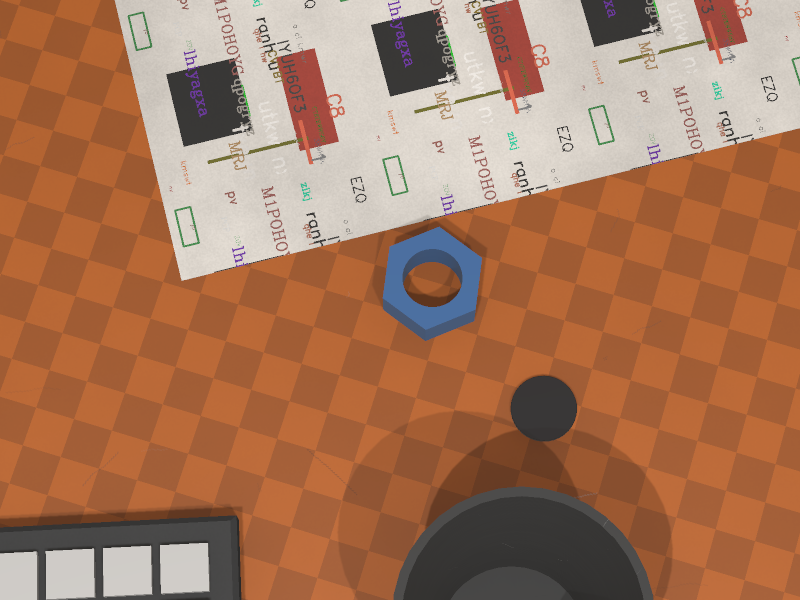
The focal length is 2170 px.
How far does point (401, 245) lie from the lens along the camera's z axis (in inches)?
29.41

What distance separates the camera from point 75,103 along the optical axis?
2.554 feet

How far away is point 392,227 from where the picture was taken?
0.766 meters

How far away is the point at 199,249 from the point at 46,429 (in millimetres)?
82

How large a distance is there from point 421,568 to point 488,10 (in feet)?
0.730

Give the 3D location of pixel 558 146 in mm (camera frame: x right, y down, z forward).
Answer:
(57, -55, 773)

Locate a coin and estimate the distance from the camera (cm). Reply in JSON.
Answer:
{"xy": [543, 408], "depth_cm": 74.8}

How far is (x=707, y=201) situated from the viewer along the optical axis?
76.8cm

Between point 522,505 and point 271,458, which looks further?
point 271,458

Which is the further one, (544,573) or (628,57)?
(628,57)

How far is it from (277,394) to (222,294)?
0.041m

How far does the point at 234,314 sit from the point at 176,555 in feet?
0.295

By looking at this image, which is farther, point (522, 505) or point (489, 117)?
point (489, 117)

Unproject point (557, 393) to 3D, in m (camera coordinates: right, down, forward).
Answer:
(0.054, 0.032, 0.749)

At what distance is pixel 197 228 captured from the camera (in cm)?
76.6

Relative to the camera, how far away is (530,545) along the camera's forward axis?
27.90 inches

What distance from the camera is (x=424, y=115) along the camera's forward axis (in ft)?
2.547

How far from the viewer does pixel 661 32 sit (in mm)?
784
